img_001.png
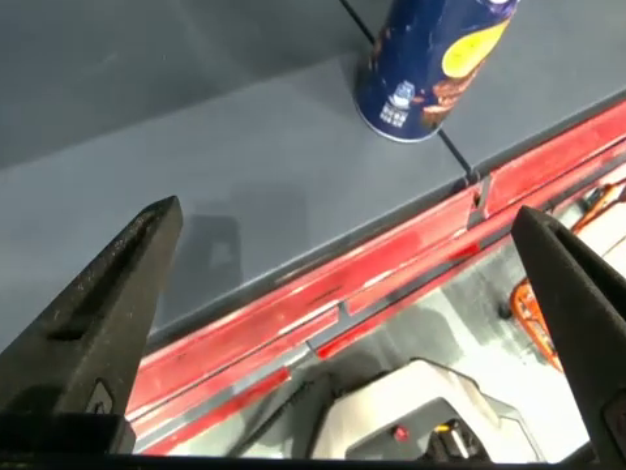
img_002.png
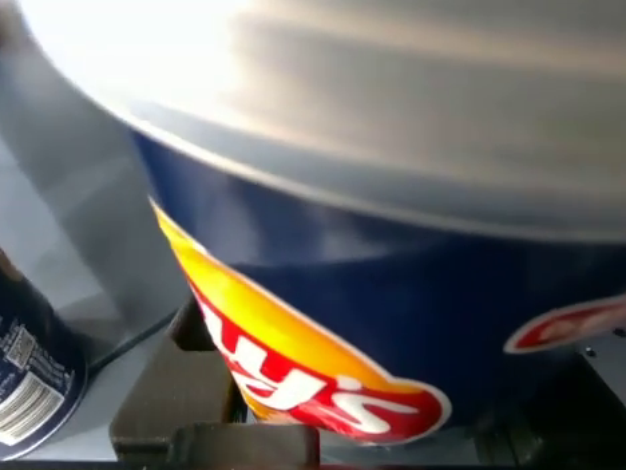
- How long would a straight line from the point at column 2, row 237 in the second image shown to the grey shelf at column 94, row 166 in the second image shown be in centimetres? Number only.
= 7.4
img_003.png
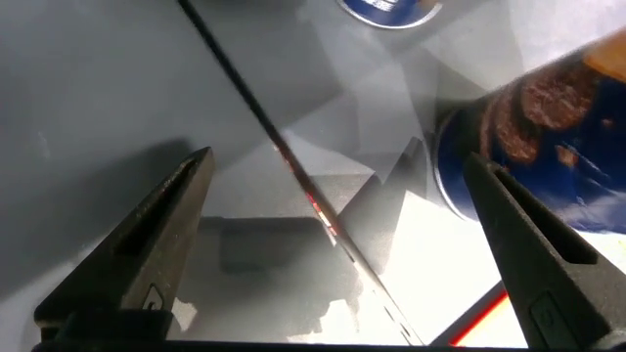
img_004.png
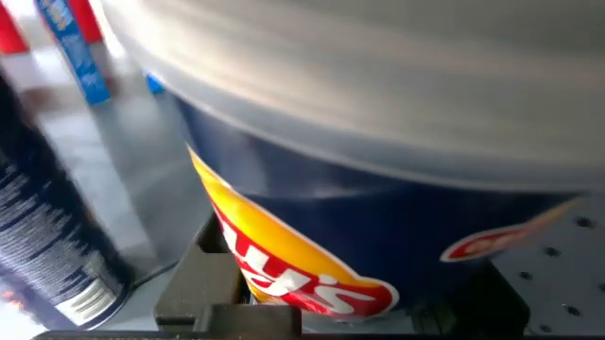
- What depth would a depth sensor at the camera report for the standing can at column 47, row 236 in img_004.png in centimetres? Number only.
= 17.1
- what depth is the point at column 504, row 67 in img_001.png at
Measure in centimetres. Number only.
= 35.7
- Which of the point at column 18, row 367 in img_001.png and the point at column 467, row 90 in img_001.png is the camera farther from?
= point at column 467, row 90 in img_001.png
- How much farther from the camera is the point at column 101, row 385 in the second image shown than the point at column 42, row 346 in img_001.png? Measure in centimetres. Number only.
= 14.1
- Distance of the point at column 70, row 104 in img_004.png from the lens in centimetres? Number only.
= 46.1
